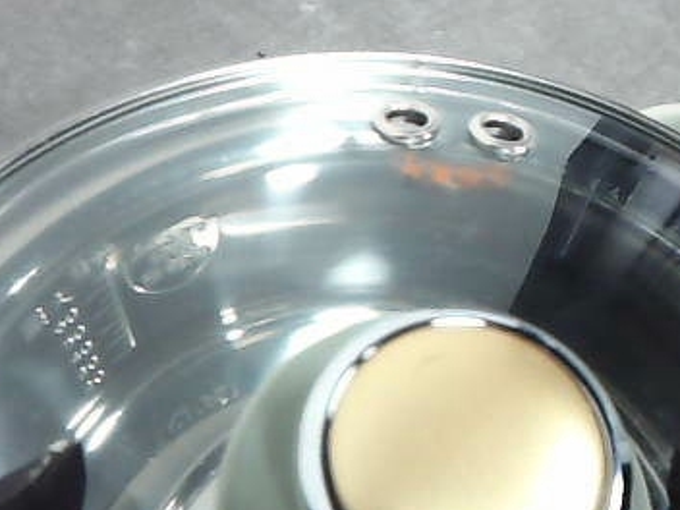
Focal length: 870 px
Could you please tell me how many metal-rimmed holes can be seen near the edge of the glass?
There are two metal-rimmed holes near the edge of the glass.

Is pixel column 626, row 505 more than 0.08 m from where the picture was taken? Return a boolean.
true

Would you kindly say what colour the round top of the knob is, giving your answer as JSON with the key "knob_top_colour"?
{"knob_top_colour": "gold"}

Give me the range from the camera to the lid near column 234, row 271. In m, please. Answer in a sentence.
I'd estimate 0.230 m.

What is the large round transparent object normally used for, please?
Covering a pot or pan while cooking

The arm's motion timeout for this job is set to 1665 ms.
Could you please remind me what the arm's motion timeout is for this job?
The arm's motion timeout for this job is 1665 ms.

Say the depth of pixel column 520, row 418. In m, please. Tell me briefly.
0.128 m, roughly.

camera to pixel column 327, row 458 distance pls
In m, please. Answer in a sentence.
It's 0.124 m away.

